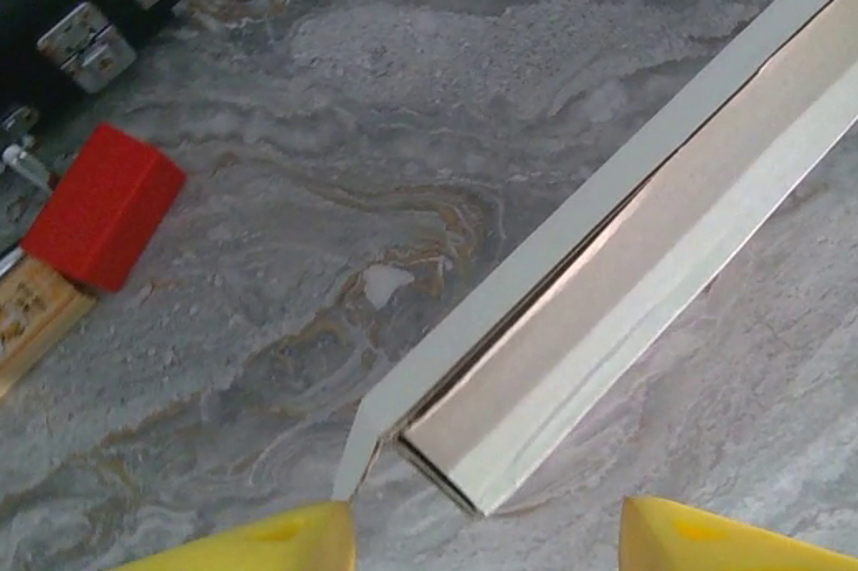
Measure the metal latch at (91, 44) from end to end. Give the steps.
Physical size ≈ 2.7 cm
Opposite edges: (65, 71), (111, 25)
Size in the image = √((111 − 65)² + (71 − 25)²) = 65 px
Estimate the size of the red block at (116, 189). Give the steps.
Physical size ≈ 5.9 cm
Opposite edges: (65, 274), (145, 144)
Size in the image = √((145 − 65)² + (274 − 144)²) = 153 px
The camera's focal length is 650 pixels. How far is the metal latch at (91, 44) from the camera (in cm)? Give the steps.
Distance from the camera = focal length × physical size ÷ size in the image = 650 × 2.7 ÷ 65 = 27.0 cm
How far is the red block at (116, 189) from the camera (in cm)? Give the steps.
Distance from the camera = focal length × physical size ÷ size in the image = 650 × 5.9 ÷ 153 = 25.1 cm
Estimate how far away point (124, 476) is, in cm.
26.6
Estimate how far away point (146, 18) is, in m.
0.277
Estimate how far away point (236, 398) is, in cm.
27.3
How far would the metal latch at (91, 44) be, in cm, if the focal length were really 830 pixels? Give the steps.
Distance from the camera = focal length × physical size ÷ size in the image = 830 × 2.7 ÷ 65 = 34.5 cm
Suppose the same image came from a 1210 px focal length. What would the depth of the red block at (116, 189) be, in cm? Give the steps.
Distance from the camera = focal length × physical size ÷ size in the image = 1210 × 5.9 ÷ 153 = 46.7 cm
